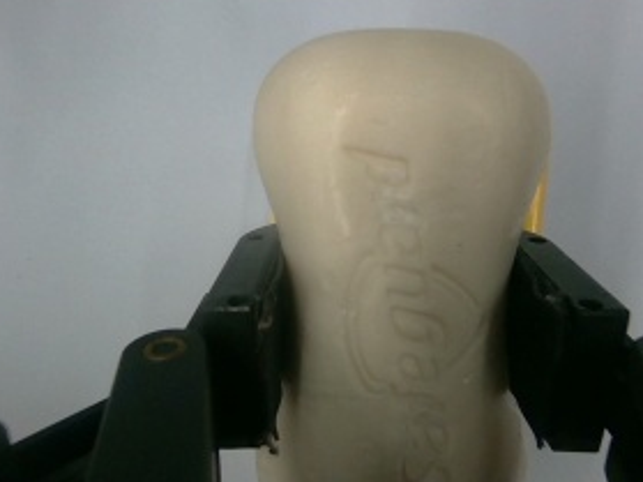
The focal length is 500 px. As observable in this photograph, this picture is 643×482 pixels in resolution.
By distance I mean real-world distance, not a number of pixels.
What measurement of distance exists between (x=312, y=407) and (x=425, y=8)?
0.598ft

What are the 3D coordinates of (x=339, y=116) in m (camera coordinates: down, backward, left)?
(-0.016, -0.066, -0.002)

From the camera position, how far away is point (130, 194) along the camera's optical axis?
0.665ft

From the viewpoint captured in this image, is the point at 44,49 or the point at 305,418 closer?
the point at 305,418

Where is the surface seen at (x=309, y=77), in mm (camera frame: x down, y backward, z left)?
(-23, -71, 2)

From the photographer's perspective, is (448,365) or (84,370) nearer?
(448,365)

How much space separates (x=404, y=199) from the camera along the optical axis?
6.5cm

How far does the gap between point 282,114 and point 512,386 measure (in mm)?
55

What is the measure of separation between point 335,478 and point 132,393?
0.110 ft

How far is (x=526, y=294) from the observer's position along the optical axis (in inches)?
2.94

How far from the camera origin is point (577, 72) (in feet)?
0.675

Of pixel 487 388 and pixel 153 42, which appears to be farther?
pixel 153 42

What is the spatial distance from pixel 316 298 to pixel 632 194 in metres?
0.193

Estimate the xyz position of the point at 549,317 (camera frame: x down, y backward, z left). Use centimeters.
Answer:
(1.1, -6.9, -3.2)

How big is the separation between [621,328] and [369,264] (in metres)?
0.035

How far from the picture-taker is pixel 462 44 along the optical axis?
0.234ft

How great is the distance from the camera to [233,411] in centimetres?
6.8

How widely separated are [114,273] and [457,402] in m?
0.169

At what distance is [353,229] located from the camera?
6.7 centimetres

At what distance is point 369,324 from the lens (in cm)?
6.8

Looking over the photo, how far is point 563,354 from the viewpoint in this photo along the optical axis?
0.066m
